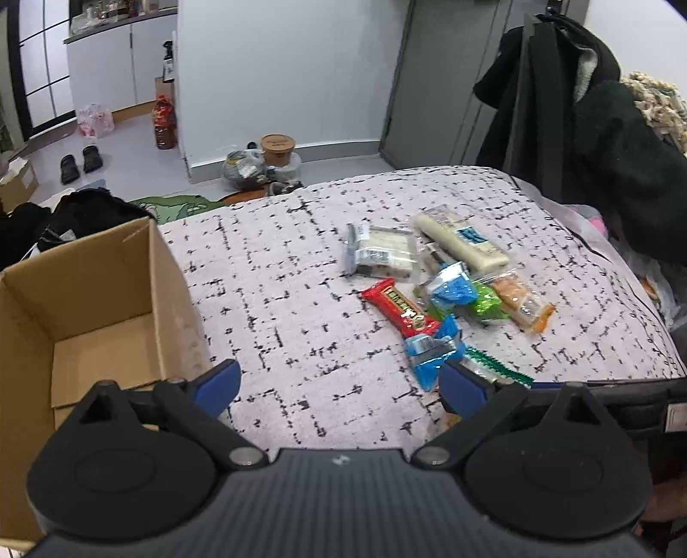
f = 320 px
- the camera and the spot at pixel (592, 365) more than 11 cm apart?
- Yes
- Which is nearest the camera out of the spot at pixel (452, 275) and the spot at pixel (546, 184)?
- The spot at pixel (452, 275)
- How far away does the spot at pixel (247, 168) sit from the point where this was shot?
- Approximately 109.1 cm
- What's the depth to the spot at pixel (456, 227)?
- Approximately 32.4 cm
